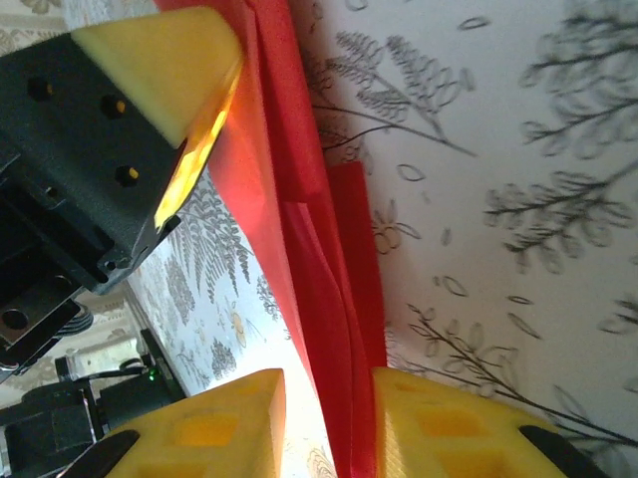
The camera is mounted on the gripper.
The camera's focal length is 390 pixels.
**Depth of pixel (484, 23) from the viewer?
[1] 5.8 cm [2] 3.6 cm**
[1]

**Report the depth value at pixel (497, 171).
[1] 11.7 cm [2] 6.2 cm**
[2]

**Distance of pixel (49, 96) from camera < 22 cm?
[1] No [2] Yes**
[2]

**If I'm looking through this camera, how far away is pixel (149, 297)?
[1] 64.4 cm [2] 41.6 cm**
[2]

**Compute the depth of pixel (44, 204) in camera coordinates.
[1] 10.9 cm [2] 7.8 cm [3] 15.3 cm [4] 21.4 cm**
[1]

